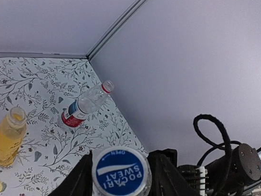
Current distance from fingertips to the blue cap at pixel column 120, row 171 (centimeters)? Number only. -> 1.9
